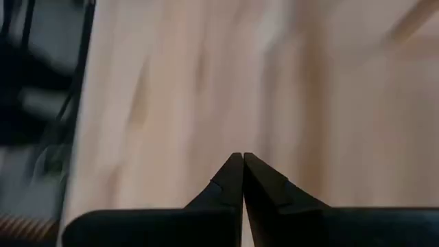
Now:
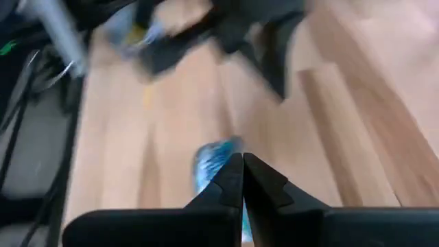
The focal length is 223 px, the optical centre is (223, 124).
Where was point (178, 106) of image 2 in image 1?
[169, 48]
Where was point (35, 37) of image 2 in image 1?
out of view
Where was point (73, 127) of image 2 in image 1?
[86, 46]
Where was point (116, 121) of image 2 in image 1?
[120, 49]
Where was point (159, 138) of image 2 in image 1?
[151, 72]
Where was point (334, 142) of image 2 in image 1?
[271, 105]
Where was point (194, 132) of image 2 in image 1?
[177, 73]
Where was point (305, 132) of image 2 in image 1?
[254, 93]
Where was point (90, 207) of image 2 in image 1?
[98, 111]
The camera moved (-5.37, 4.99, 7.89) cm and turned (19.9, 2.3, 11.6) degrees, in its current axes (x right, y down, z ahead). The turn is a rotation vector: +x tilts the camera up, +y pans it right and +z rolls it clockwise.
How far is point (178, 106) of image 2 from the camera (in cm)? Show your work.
Same point in image 1: (169, 48)
Lens distortion: small
Without the rotation = (169, 48) rotated by (-19.9, -2.3, -11.6) degrees = (156, 140)
Disparity in y = 140 - 106 = 34 px
Pixels from centre = 140 - 124 = 16 px
Depth = (focal length · move down - pixels from centre · move ahead) / disparity = (223 · 4.99 - 16 · 7.89) / 34 = (1112.77 - 126.24) / 34 = 986.53 / 34 = 29.0 cm
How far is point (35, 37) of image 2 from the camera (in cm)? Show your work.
Same point in image 1: out of view, so can't triangulate
Estimated depth ≈ 43.2 cm
